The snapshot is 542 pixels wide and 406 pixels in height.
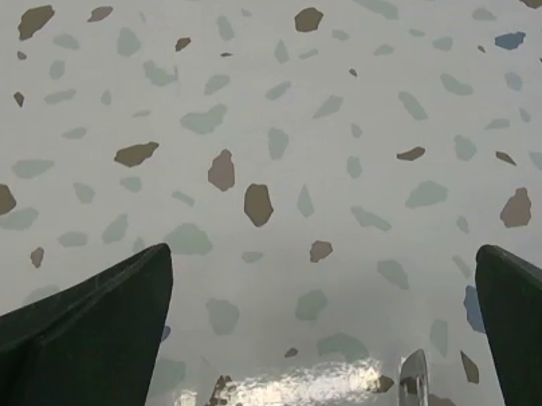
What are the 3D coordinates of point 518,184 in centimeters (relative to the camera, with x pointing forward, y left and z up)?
(23.5, -11.5, 0.9)

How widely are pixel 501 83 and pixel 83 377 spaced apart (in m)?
0.242

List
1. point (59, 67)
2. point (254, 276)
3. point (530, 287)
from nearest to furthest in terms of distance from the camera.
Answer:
point (530, 287)
point (254, 276)
point (59, 67)

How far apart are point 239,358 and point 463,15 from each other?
220 millimetres

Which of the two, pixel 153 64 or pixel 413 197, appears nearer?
pixel 413 197

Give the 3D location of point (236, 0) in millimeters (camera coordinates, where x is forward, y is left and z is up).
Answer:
(291, 18, 111)

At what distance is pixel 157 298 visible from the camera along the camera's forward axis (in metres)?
0.143

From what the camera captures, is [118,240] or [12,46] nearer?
[118,240]

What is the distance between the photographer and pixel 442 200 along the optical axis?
0.761 feet

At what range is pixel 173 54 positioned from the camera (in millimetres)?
273

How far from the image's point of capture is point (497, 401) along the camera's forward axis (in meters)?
0.192

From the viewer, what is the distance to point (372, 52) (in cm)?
27.2

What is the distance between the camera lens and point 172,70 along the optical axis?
10.55 inches

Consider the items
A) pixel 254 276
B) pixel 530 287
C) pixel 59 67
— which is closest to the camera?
pixel 530 287

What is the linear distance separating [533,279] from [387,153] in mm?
140

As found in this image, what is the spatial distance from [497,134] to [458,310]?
9.3cm

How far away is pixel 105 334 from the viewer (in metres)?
0.110

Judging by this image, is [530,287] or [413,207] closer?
[530,287]

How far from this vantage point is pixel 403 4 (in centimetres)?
28.9

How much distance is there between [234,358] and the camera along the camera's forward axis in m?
0.202

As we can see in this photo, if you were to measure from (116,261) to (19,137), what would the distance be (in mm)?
79

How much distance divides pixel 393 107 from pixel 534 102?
0.074m

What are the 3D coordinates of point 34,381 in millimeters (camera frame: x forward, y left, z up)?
(85, 36, -27)
